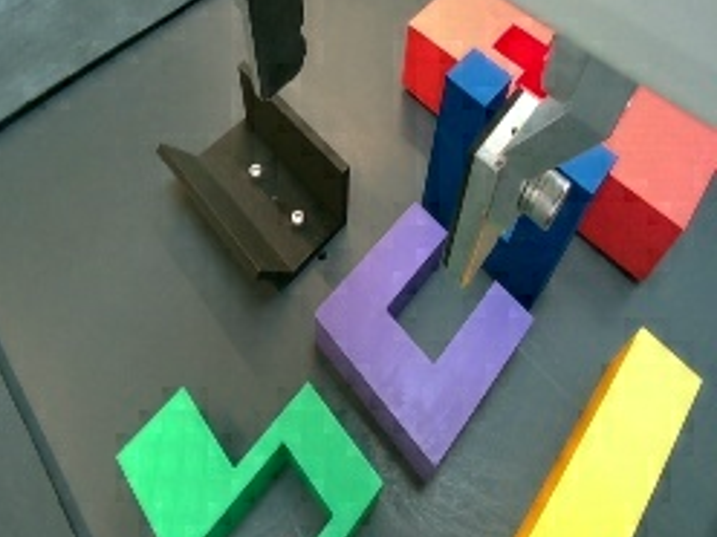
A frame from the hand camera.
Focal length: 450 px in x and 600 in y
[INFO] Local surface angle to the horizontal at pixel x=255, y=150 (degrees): 1
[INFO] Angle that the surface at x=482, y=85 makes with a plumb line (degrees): 89
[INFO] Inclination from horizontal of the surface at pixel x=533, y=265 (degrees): 90
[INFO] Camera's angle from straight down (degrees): 32
